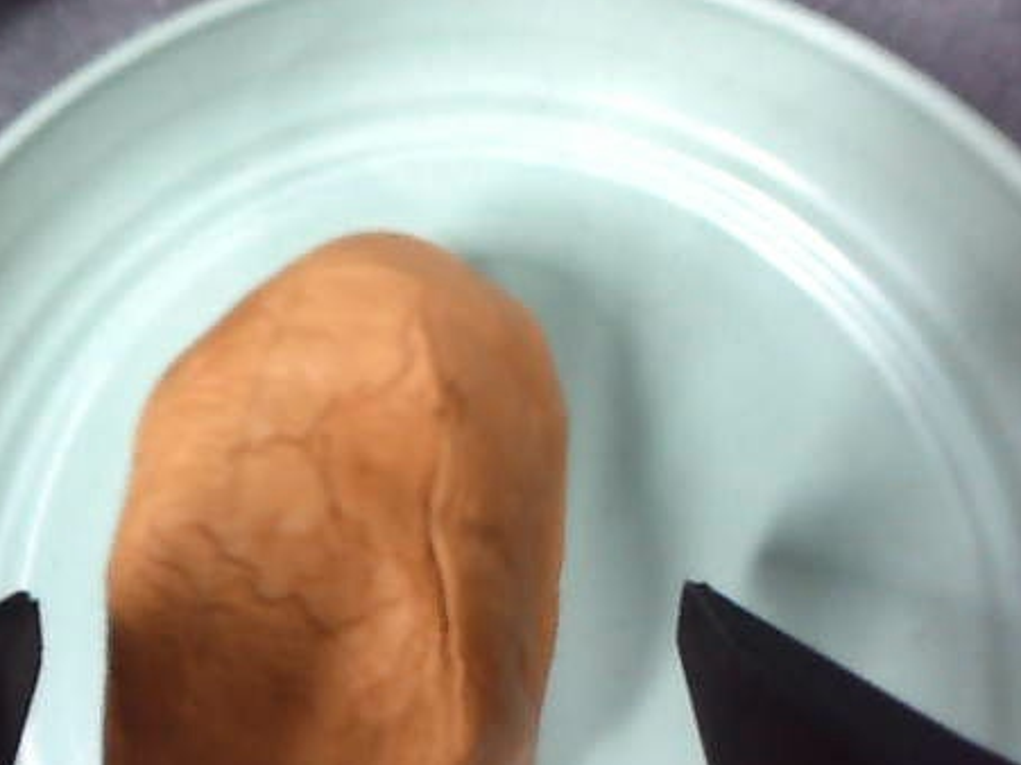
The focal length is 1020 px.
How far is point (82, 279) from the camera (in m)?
0.173
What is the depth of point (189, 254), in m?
0.172
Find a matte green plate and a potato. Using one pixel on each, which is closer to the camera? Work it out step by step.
Matte green plate: at (791, 268), depth: about 14.9 cm
Potato: at (338, 539), depth: about 11.3 cm
Compare the depths: 11.3 < 14.9
Answer: potato
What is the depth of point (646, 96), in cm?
15.2
